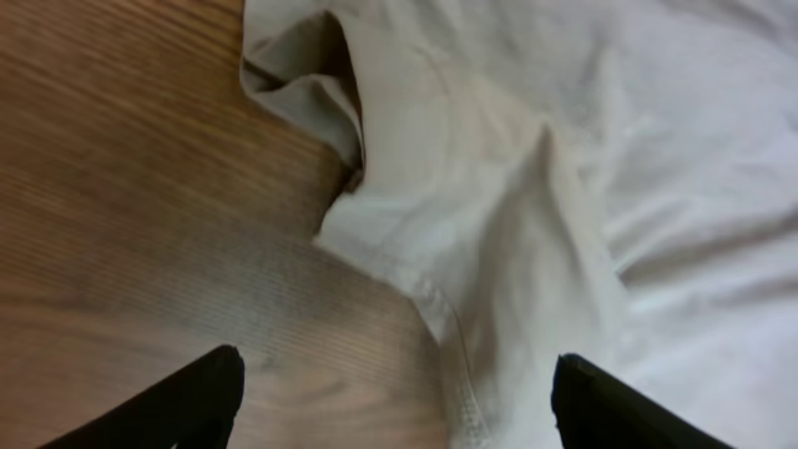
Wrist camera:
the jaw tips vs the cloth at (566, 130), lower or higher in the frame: Lower.
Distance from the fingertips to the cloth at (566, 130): 15 centimeters.
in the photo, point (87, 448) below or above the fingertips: Below.
